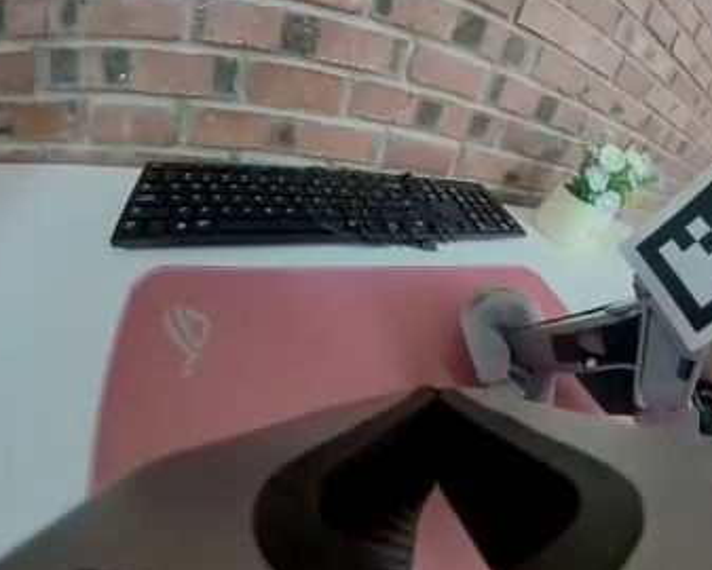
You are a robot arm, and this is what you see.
What's the camera's distance to the surface at (620, 347)?
1. 82 millimetres
2. 138 millimetres
3. 49 millimetres
4. 233 millimetres
2
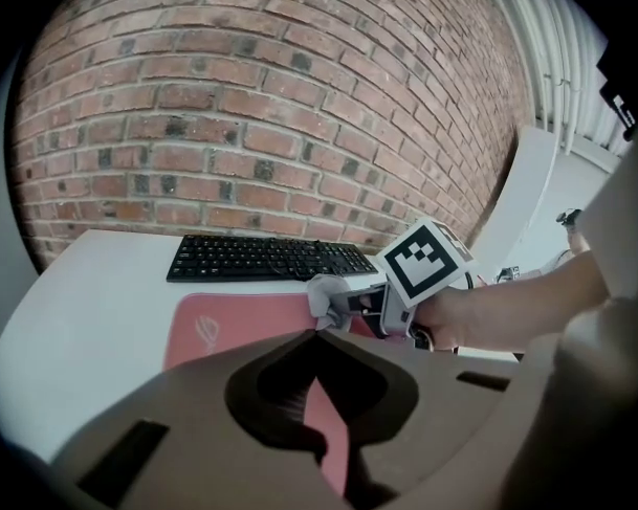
What's the camera's distance to the surface at (309, 138)?
1. 466 millimetres
2. 1270 millimetres
3. 769 millimetres
4. 282 millimetres
4
